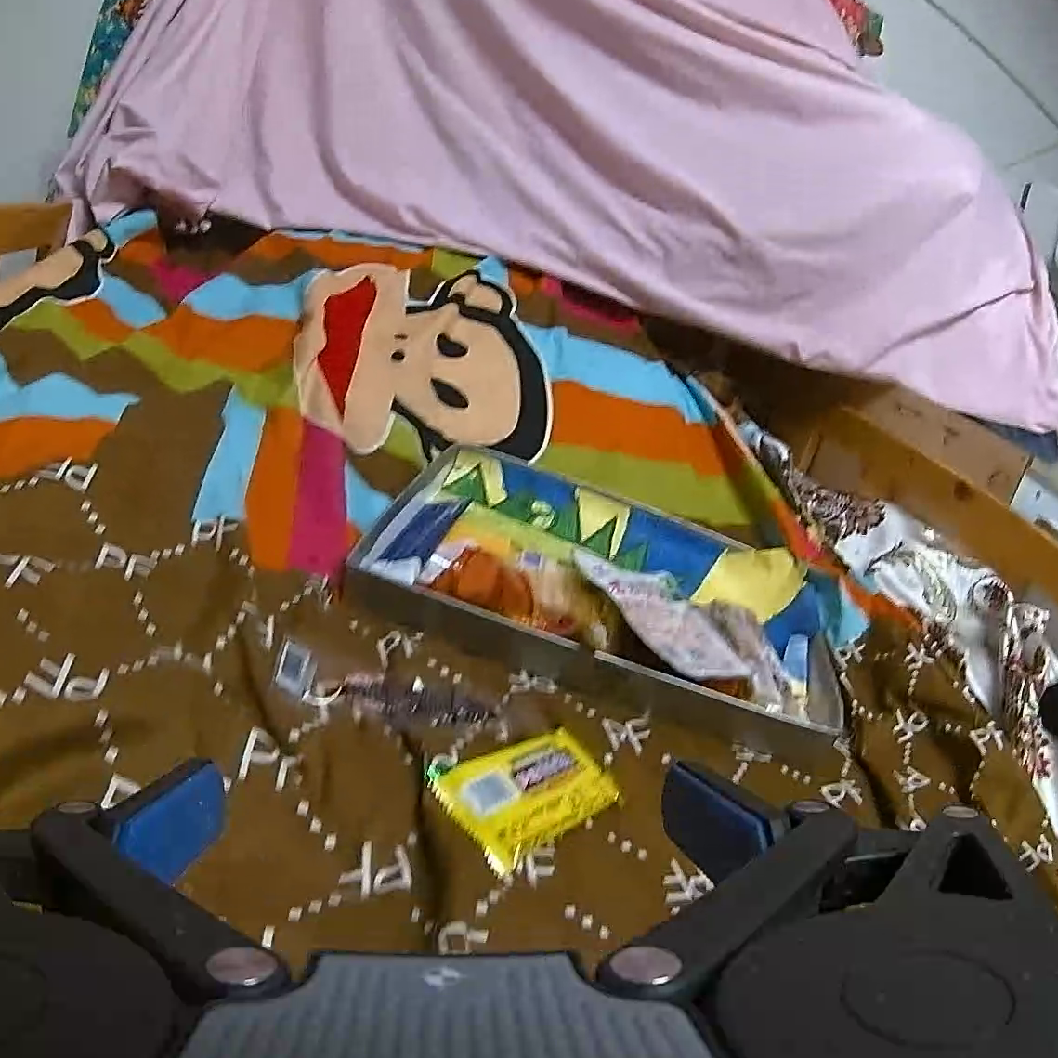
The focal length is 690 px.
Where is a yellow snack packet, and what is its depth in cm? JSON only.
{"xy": [525, 796], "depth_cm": 31.3}
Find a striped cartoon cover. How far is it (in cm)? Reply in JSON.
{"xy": [346, 355], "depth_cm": 64.6}
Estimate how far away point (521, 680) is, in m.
0.432
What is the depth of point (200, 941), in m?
0.063
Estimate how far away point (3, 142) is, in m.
0.866
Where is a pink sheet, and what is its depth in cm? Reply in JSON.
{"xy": [532, 123], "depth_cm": 79.0}
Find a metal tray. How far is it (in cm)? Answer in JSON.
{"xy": [588, 671], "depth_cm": 42.8}
